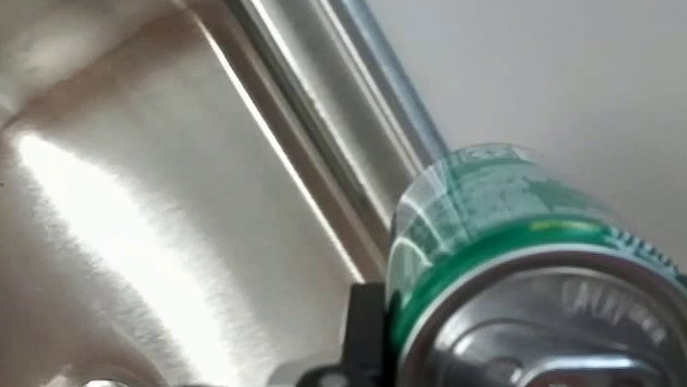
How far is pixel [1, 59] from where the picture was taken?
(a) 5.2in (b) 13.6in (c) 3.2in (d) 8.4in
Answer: (b) 13.6in
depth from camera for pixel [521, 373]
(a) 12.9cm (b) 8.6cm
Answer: (a) 12.9cm
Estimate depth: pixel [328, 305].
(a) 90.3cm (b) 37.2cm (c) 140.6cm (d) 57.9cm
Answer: (b) 37.2cm
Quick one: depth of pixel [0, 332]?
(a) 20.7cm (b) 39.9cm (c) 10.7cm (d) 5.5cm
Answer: (b) 39.9cm
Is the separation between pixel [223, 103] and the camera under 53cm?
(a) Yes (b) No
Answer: (a) Yes
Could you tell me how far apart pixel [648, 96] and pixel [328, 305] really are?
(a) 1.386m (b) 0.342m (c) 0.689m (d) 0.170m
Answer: (d) 0.170m
